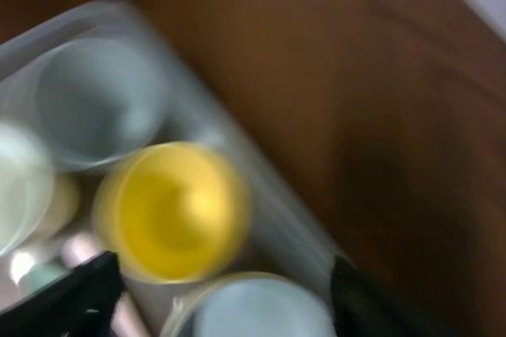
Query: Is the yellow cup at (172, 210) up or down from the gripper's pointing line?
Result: You'd move down.
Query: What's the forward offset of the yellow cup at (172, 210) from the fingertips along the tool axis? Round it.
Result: 8 cm along the approach axis.
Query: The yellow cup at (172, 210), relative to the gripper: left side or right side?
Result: From what I can see, left.
